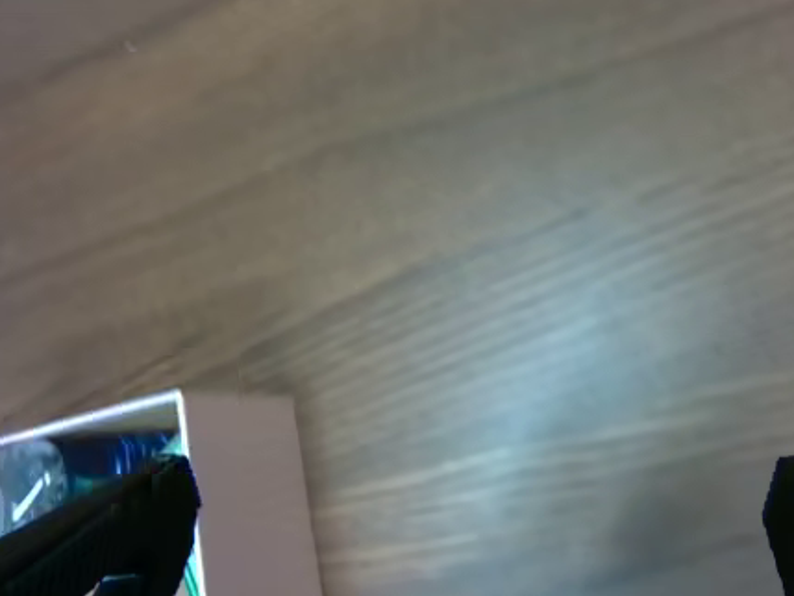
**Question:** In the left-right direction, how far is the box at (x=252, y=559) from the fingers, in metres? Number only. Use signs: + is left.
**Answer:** 0.105

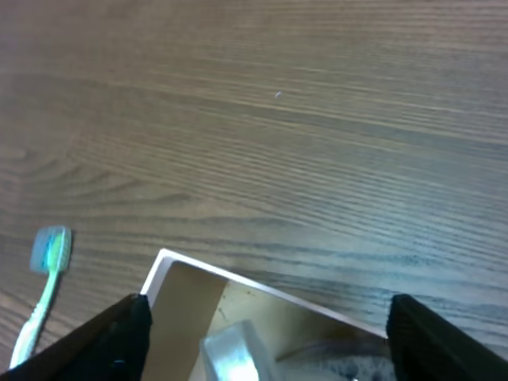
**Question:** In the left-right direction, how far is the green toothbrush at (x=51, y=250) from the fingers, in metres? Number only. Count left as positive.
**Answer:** 0.173

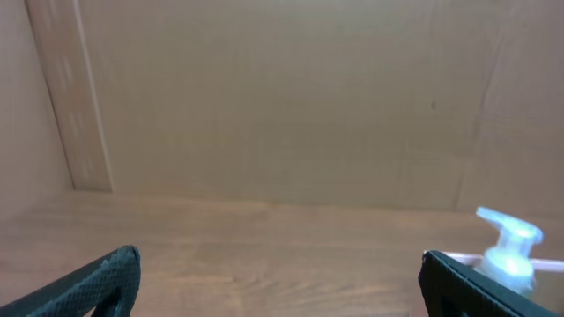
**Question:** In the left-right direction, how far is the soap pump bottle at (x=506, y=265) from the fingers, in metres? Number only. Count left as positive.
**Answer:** -0.228

